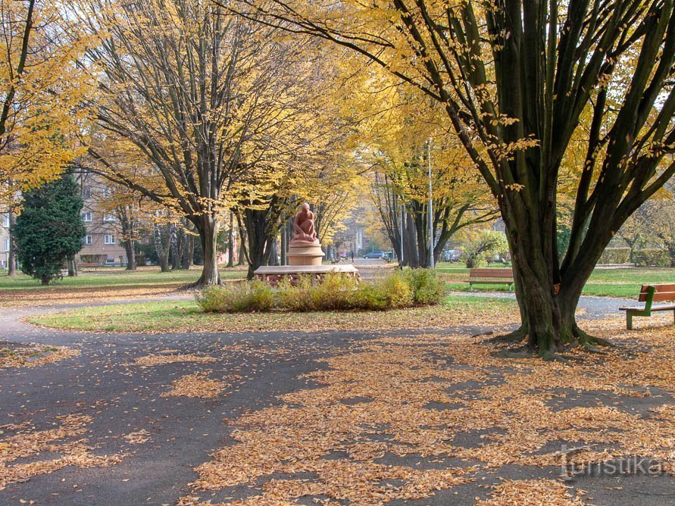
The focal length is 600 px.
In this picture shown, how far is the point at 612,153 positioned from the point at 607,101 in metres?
2.23

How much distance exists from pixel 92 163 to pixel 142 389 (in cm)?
2342

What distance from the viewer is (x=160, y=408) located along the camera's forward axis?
5.91 m

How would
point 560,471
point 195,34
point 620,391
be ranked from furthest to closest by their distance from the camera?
point 195,34, point 620,391, point 560,471

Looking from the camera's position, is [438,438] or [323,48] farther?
[323,48]

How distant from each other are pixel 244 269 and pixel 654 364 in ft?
154

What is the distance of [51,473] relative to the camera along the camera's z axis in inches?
163

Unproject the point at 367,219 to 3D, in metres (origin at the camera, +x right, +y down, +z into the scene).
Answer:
(3.10, -3.56, 63.10)

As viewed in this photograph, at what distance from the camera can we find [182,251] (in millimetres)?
58164

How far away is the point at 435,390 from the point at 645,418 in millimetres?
1995

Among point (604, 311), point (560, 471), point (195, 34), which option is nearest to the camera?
point (560, 471)

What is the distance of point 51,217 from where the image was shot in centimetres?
3079

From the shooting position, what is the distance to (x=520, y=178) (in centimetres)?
833

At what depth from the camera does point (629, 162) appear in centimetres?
819

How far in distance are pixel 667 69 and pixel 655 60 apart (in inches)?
17.7

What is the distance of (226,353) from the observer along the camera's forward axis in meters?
9.21

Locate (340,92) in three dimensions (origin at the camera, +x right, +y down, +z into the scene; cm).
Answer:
(5, -285, 1054)

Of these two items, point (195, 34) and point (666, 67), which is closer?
point (666, 67)

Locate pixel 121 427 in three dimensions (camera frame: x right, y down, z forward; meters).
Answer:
(-1.90, 1.53, 5.26)

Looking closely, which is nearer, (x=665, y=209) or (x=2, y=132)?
(x=2, y=132)

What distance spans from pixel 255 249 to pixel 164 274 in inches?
620

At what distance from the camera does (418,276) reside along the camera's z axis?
1682 centimetres

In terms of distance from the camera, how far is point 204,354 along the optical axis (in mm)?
9095
